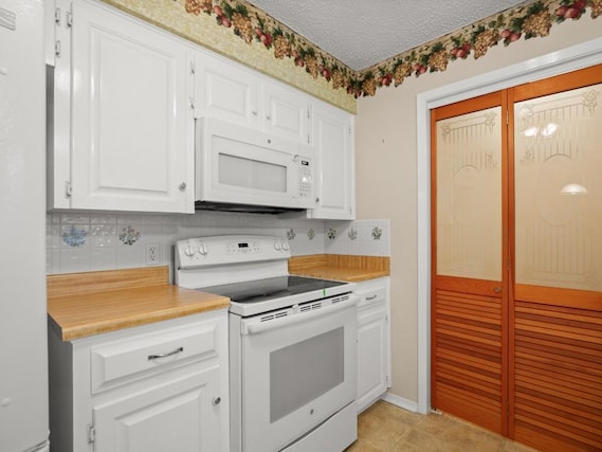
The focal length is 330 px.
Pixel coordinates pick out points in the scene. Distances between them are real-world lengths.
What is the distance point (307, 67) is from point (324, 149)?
21.8 inches

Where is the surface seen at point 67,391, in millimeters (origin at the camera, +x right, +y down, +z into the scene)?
(-731, 518, 1071)

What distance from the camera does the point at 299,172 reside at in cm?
209

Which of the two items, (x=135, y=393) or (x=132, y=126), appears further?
(x=132, y=126)

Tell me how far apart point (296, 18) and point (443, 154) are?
1.26m

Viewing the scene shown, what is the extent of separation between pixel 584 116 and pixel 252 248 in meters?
1.97

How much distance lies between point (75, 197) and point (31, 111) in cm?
49

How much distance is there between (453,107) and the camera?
214cm

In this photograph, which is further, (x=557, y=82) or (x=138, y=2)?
(x=557, y=82)

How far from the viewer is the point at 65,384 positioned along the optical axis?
109 centimetres

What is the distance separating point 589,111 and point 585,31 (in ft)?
1.30

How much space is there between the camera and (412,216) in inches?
89.8

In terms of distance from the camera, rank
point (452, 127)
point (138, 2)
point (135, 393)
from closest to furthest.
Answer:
point (135, 393)
point (138, 2)
point (452, 127)

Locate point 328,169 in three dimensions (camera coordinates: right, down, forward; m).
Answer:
(0.20, -0.41, 2.39)

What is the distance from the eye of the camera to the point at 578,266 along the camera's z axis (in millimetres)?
1667

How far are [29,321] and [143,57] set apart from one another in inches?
45.1

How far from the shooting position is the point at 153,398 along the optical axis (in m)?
1.19

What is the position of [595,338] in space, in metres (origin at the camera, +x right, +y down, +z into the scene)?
(1.50, 0.57, 1.61)

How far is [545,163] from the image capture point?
1.78 meters

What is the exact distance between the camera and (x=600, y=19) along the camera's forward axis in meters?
1.56

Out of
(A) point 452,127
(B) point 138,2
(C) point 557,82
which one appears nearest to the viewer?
(B) point 138,2

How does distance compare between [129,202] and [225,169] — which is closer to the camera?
[129,202]

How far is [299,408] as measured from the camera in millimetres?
1586
